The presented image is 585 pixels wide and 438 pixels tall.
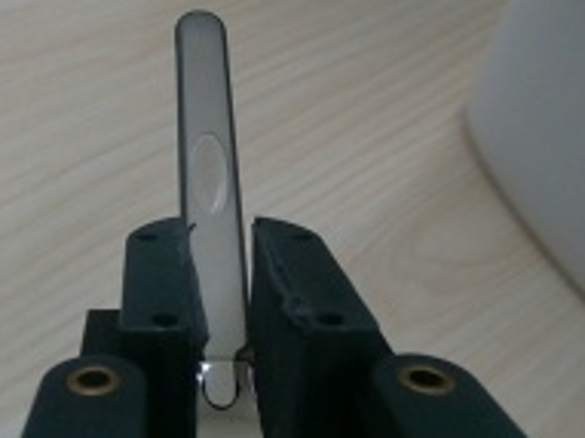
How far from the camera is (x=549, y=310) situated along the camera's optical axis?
0.27 m

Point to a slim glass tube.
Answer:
(203,148)

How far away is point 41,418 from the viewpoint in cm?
6.1

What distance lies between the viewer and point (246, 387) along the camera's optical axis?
9.1 centimetres

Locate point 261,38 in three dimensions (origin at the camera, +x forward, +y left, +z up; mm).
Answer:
(334, 16, 90)

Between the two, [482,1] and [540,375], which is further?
[482,1]

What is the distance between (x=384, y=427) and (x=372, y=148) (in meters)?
0.24

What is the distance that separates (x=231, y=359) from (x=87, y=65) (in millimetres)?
235

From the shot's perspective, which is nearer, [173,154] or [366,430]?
[366,430]

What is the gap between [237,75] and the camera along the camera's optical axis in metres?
0.31

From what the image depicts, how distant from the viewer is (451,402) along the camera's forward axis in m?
0.07

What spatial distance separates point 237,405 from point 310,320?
1.8 centimetres

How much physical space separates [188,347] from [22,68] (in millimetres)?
247

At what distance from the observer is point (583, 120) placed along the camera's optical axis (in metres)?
0.25

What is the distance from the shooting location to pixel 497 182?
0.992 ft

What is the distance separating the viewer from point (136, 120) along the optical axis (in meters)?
0.28

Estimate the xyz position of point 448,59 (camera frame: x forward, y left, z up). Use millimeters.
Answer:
(355, -76, 80)

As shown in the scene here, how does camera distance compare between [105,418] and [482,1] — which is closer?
[105,418]
